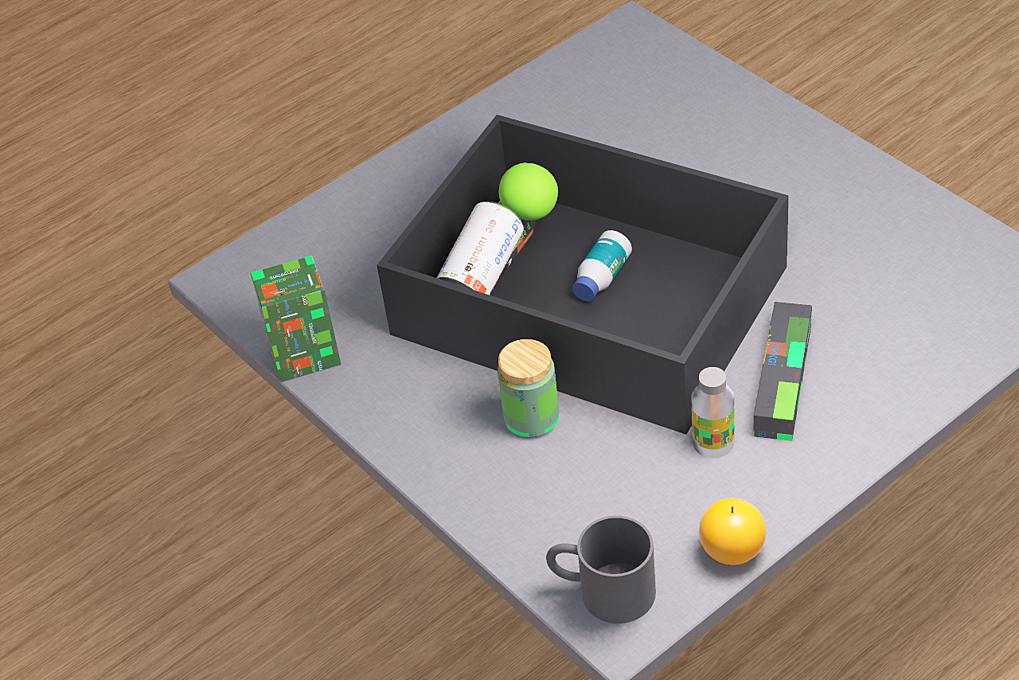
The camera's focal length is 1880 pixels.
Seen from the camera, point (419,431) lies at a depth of 2.21 m.
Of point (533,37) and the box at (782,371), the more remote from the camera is point (533,37).
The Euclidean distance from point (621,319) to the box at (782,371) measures 0.23 m.
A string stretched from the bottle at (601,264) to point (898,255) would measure 0.37 m.
